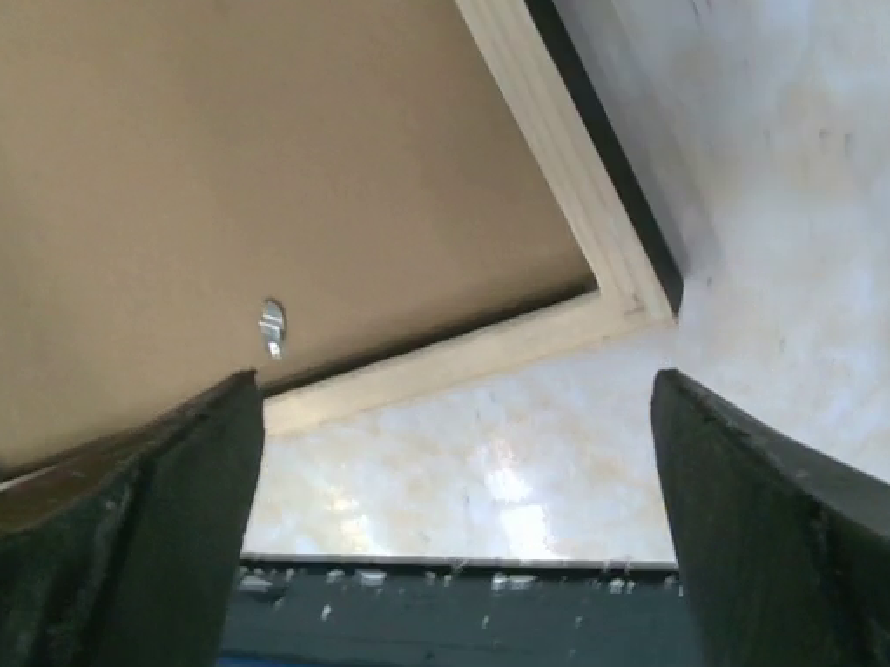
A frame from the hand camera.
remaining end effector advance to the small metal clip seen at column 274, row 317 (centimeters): 7.4
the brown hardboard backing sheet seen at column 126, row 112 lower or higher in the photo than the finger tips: higher
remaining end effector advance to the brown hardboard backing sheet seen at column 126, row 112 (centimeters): 11.1
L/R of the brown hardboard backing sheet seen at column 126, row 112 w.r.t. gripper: left
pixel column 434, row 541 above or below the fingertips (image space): below
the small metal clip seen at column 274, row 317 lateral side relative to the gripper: left
